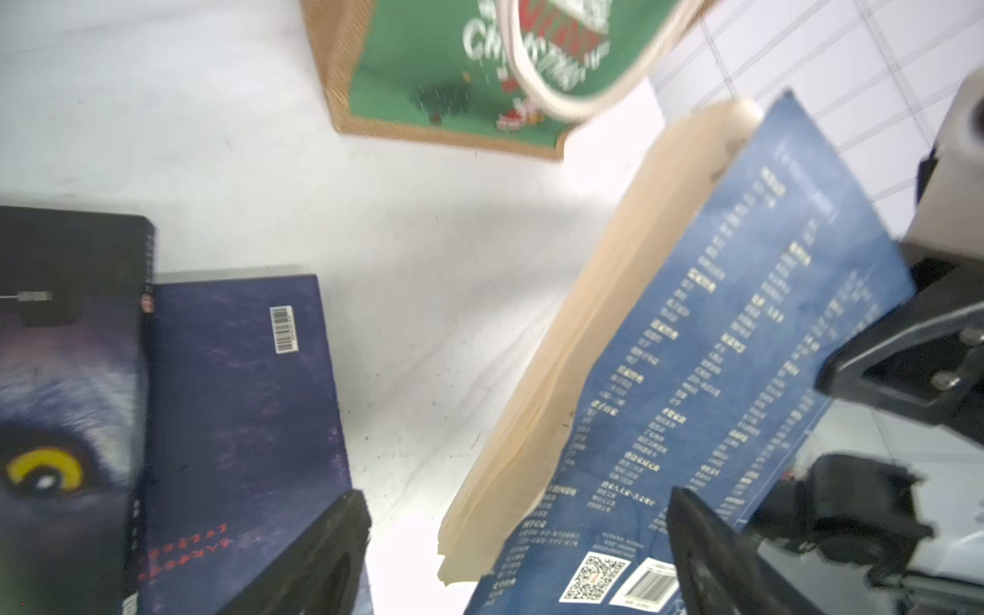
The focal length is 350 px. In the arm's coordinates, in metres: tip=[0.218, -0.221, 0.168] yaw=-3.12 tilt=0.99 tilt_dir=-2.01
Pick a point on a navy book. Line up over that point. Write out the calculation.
Navy book: at (247, 462)
Spot straight below the gripper: (371, 478)
Error right in the image ≈ -0.065 m
Error up in the image ≈ 0.010 m
Image right, in the arm's axes = (cos(yaw), sin(yaw)) = (cos(-3.12), sin(-3.12)) = (-1.000, -0.022)
Image up, in the arm's axes = (-sin(yaw), cos(yaw)) = (0.022, -1.000)
Move = error right × image right + error up × image up = -0.065 × (-1.000, -0.022) + 0.010 × (0.022, -1.000) = (0.065, -0.009) m
Target = tip + move = (0.218, -0.221) + (0.065, -0.009) = (0.283, -0.230) m
Length of the move = √(0.065² + (-0.009)²) = 0.066 m
Lined up to begin with (within 0.02 m)? 0.066 ≥ 0.02, so no
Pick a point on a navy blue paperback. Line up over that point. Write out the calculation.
Navy blue paperback: at (702, 406)
Spot straight below the gripper: (371, 478)
Error right in the image ≈ 0.060 m
Error up in the image ≈ 0.026 m
Image right, in the arm's axes = (cos(yaw), sin(yaw)) = (cos(-3.12), sin(-3.12)) = (-1.000, -0.022)
Image up, in the arm's axes = (-sin(yaw), cos(yaw)) = (0.022, -1.000)
Move = error right × image right + error up × image up = 0.060 × (-1.000, -0.022) + 0.026 × (0.022, -1.000) = (-0.059, -0.027) m
Target = tip + move = (0.218, -0.221) + (-0.059, -0.027) = (0.159, -0.248) m
Length of the move = √((-0.059)² + (-0.027)²) = 0.065 m
Lined up to begin with (within 0.02 m)? 0.065 ≥ 0.02, so no
